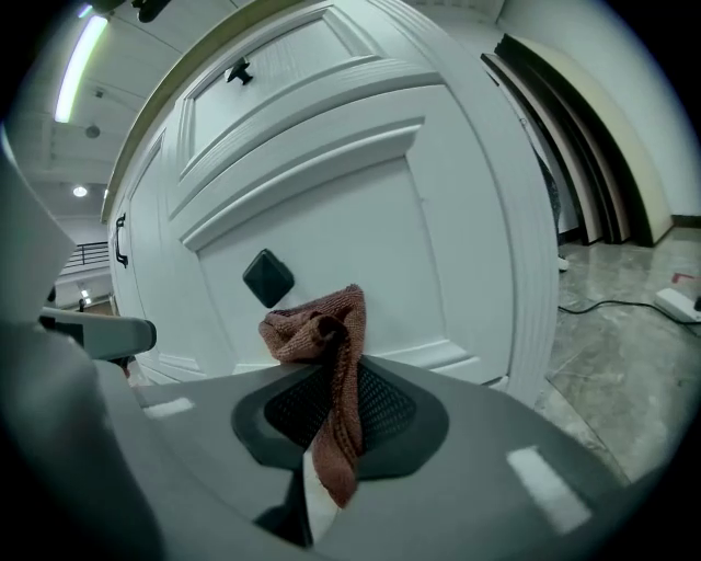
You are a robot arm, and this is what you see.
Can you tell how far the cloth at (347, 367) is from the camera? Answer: 0.094 metres
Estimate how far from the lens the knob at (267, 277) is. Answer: 0.095 metres
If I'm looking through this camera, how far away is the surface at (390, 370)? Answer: 0.080 metres
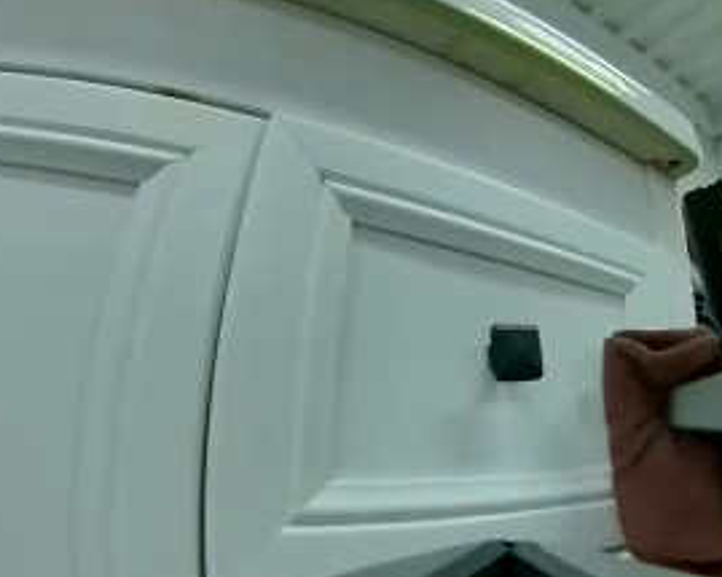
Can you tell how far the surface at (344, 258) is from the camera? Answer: 0.201 metres
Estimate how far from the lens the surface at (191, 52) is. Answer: 0.217 metres
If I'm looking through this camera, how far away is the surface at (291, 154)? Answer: 0.206 metres
